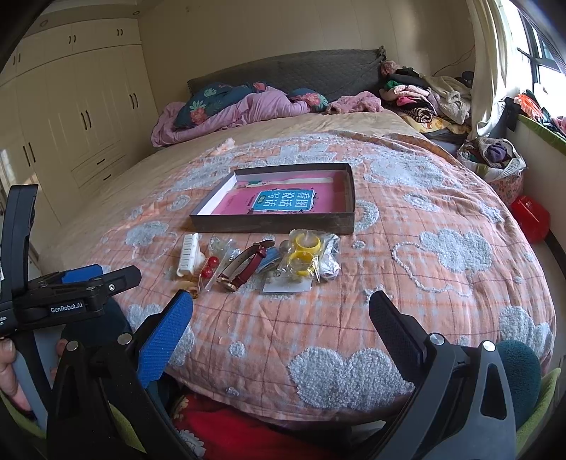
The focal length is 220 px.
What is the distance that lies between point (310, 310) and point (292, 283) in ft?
0.152

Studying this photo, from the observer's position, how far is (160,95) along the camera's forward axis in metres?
2.224

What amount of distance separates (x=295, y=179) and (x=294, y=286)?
322mm

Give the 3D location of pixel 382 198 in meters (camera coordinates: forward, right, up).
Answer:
(0.400, 0.204, 0.068)

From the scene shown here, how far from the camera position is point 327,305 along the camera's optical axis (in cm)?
25.3

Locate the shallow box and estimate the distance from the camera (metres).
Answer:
(272, 222), 0.360 metres

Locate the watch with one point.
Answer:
(244, 264)

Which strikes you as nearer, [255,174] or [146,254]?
[146,254]

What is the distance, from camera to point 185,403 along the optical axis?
287mm

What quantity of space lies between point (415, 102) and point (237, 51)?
1940 mm

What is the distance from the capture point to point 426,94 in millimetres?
1163

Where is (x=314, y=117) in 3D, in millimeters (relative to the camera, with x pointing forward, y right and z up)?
(1329, 228, 787)

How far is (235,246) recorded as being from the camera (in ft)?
1.204

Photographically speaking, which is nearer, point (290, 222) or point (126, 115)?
point (290, 222)

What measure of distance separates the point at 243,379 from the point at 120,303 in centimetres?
26.9

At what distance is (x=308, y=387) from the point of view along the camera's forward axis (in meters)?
0.197

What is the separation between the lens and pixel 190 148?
124.7 cm

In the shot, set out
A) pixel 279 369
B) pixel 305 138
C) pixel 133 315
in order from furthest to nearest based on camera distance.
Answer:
1. pixel 305 138
2. pixel 133 315
3. pixel 279 369

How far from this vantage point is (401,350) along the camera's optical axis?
0.072 m
